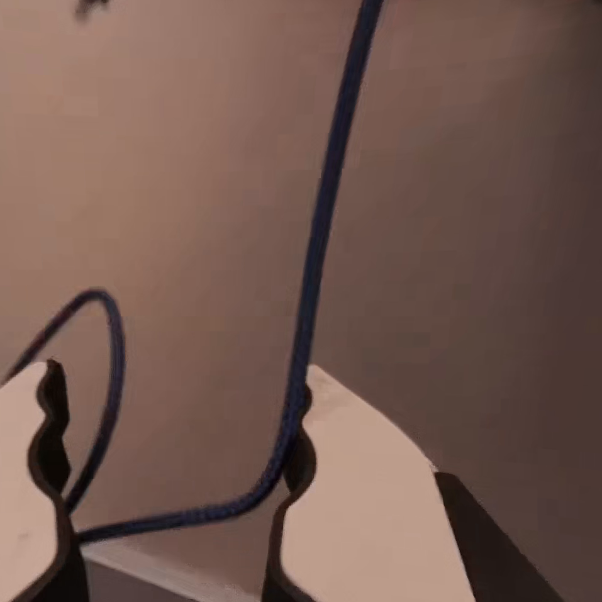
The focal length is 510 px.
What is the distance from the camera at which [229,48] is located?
0.343m

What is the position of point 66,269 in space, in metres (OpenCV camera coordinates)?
(-0.136, -0.018, 0.278)

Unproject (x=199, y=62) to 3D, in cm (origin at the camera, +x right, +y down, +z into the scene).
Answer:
(-6.8, -13.9, 33.5)

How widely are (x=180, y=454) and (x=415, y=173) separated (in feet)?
0.726

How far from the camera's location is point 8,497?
0.071m

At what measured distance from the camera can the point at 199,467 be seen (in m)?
0.269

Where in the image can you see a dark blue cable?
(335, 164)

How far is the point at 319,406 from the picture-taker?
0.110 meters

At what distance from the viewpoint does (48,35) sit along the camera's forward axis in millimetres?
313

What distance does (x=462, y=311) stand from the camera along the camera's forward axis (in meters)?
0.338

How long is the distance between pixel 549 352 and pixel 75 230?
0.290m

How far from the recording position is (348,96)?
0.189 m

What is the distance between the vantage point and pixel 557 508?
32.1 cm
